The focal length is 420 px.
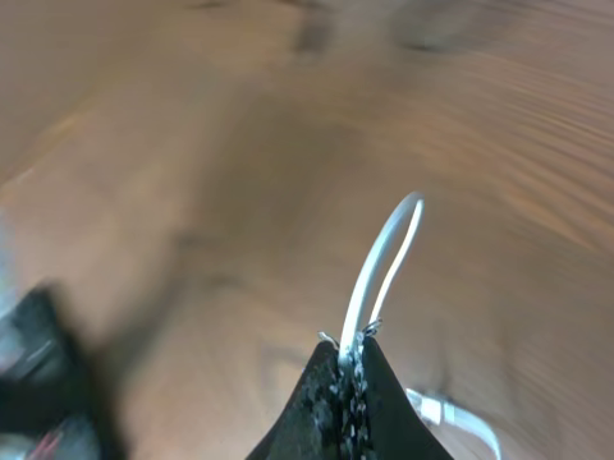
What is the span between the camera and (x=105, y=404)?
437mm

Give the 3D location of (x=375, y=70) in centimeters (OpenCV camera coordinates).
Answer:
(7.7, -17.9, 46.0)

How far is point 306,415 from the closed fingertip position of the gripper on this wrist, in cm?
2.9

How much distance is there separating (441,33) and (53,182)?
2.175ft

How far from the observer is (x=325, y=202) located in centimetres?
41.0

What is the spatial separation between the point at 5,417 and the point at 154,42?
659 millimetres

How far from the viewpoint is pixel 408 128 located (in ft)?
1.306

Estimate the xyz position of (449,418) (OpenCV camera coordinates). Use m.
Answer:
(0.096, 0.126, 0.270)

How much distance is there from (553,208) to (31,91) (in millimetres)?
860

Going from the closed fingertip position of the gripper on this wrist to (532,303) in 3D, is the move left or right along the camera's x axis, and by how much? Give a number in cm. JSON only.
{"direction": "right", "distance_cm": 14.8}

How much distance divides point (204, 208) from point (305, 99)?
0.177 metres

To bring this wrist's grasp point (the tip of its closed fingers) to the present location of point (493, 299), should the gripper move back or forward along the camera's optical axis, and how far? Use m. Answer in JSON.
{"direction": "forward", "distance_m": 0.194}

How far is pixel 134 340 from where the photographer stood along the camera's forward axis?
0.458 m

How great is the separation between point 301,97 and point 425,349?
335 millimetres

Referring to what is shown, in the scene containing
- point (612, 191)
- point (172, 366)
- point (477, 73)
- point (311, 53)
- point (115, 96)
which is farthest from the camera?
point (115, 96)

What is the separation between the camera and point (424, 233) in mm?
340

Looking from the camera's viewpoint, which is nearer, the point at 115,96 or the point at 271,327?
the point at 271,327

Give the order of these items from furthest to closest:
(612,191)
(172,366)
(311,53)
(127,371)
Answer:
(311,53) > (127,371) > (172,366) > (612,191)

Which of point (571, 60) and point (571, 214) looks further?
point (571, 60)

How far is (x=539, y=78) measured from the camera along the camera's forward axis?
349 millimetres

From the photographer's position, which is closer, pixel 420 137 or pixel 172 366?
pixel 420 137

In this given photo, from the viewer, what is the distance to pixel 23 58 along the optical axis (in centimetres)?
74.7

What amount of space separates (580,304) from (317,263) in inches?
8.26

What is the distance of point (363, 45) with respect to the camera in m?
0.490

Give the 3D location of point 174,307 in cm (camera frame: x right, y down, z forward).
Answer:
(-13.9, 8.2, 45.0)

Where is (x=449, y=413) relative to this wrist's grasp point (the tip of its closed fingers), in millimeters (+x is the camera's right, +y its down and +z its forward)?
(89, 89, 177)

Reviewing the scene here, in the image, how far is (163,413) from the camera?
1.297ft
